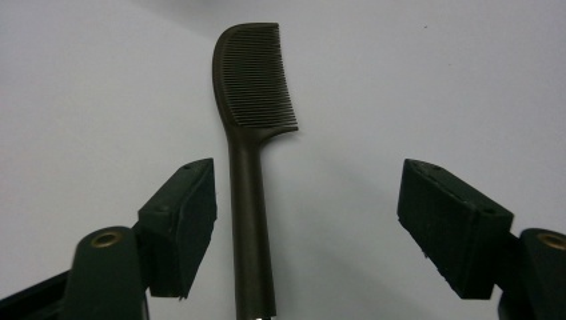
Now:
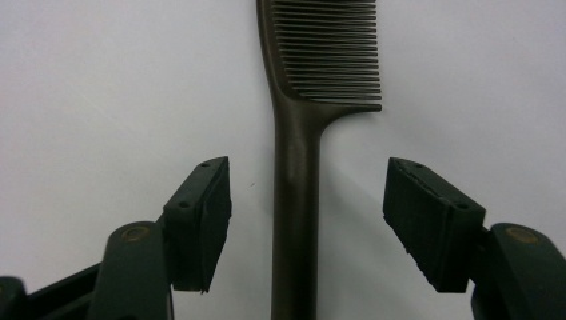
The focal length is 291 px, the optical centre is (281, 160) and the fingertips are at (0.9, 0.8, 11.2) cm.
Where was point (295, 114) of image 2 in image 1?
[240, 136]
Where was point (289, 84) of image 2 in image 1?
[232, 115]
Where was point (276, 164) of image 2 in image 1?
[231, 178]
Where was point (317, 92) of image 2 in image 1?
[252, 119]
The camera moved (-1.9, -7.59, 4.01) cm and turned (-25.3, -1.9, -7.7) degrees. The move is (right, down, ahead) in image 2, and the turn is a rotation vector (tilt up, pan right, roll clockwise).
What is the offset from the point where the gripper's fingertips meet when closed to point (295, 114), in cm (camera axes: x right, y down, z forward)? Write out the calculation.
In image 1: (240, 136)
Lens distortion: small
Corrected for the turn = (240, 136) rotated by (25.3, 1.9, 7.7) degrees = (258, -13)
Parallax in y = -13 − 114 = -127 px
Pixels from centre = -13 − 160 = -173 px
Depth = (focal length × move down − pixels from centre × move ahead) / parallax = (291 × (-7.59) − (-173) × 4.01) / (-127) = (-2208.69 − (-693.73)) / (-127) = -1514.96 / (-127) = 11.9 cm
Right of the camera = (x − centre x) × depth / focal length = (295 − 281) × 11.9 / 291 = 0.6 cm
Down from the camera = (y − centre y) × depth / focal length = (114 − 160) × 11.9 / 291 = -1.9 cm
Offset = (right, down, depth) − fingertips = (0.6, -1.9, 11.9) − (0.9, 0.8, 11.2) = (-0.3, -2.7, 0.7) cm
Between the fingers? no
